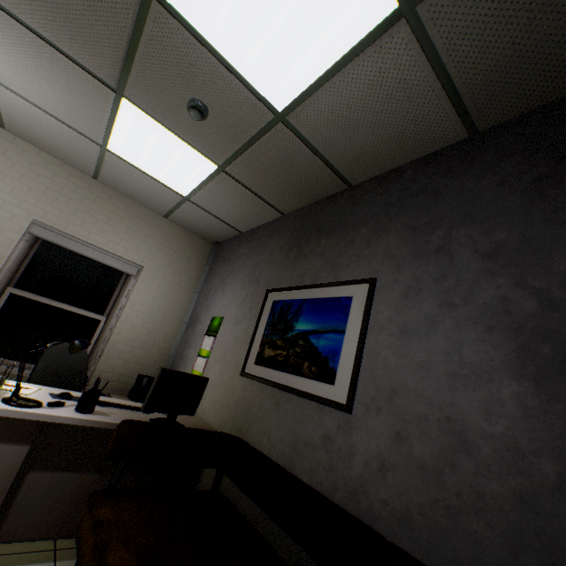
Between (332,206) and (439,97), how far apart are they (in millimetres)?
1184

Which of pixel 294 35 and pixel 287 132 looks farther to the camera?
pixel 287 132

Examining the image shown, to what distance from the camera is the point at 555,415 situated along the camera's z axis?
1.07 metres

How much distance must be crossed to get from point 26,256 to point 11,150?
129 cm

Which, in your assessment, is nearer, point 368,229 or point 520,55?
point 520,55

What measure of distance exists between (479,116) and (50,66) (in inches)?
128

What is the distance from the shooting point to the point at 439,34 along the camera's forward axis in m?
1.44

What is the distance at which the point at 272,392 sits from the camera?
7.52 feet

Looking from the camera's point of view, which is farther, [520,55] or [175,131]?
[175,131]

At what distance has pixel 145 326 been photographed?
4.20m

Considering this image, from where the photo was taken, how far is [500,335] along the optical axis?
51.4 inches

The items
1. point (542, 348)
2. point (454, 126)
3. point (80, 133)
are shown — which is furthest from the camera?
point (80, 133)

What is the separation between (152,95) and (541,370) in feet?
10.1

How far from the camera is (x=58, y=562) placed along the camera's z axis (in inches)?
71.9

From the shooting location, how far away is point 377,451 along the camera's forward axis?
4.93 feet

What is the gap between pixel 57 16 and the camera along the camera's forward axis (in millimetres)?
1913

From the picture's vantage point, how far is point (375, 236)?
2.16 m

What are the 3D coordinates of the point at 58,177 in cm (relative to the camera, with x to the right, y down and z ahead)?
(-293, -138, 370)

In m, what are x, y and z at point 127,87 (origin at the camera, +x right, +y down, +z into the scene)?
(-1.27, -1.59, 2.31)

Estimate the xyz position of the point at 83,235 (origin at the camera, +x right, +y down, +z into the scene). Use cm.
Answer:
(-269, -64, 382)

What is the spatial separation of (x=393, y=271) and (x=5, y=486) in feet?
8.91

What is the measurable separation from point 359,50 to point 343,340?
176 centimetres

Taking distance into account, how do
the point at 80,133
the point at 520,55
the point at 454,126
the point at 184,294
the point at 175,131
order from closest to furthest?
1. the point at 520,55
2. the point at 454,126
3. the point at 175,131
4. the point at 80,133
5. the point at 184,294
